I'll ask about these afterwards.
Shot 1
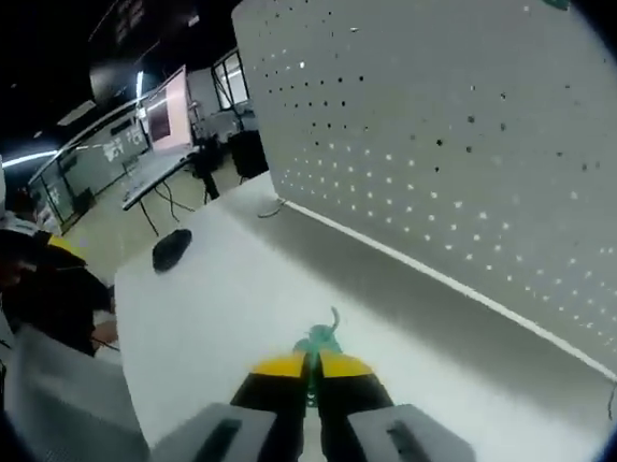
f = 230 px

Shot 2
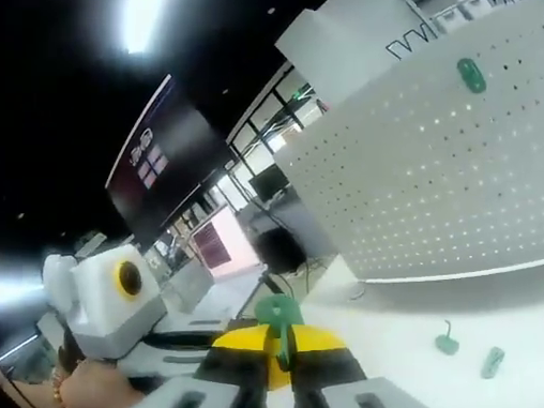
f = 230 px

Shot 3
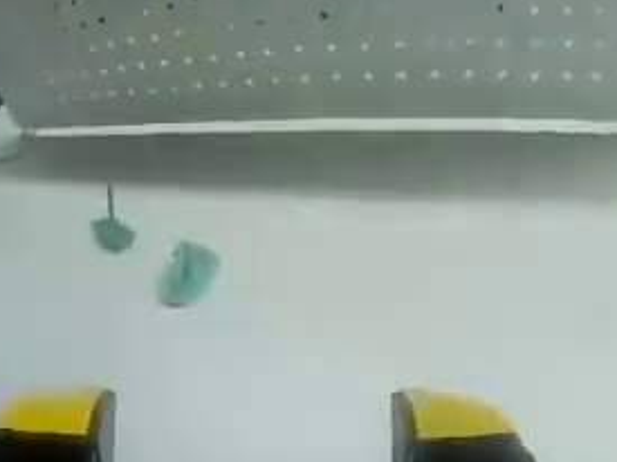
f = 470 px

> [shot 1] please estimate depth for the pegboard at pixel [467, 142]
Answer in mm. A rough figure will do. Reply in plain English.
The depth at the pegboard at pixel [467, 142] is 137 millimetres.
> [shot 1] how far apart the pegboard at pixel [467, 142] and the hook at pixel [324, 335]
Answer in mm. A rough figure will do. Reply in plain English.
The straight-line distance between the pegboard at pixel [467, 142] and the hook at pixel [324, 335] is 214 millimetres.
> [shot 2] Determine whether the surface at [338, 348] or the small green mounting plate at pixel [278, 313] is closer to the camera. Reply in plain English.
The nearer to the camera, of the surface at [338, 348] and the small green mounting plate at pixel [278, 313], is the surface at [338, 348].
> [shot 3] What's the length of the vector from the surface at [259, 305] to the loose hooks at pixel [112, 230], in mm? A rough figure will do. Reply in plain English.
Measured point to point, the surface at [259, 305] and the loose hooks at pixel [112, 230] are 143 millimetres apart.
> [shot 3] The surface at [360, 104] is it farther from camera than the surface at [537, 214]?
Yes
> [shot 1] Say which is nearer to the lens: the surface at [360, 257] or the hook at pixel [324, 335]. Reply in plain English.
Of the two, the surface at [360, 257] and the hook at pixel [324, 335], the one nearest the camera is the hook at pixel [324, 335].
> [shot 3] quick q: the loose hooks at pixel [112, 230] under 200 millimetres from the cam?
No
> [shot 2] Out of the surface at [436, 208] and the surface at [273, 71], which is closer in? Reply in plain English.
Between the surface at [436, 208] and the surface at [273, 71], the one more in the foreground is the surface at [436, 208].
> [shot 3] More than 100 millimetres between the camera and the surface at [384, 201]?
Yes
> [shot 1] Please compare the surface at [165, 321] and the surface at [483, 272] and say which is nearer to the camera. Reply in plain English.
Comparing the surface at [165, 321] with the surface at [483, 272], the nearer to the camera is the surface at [483, 272].
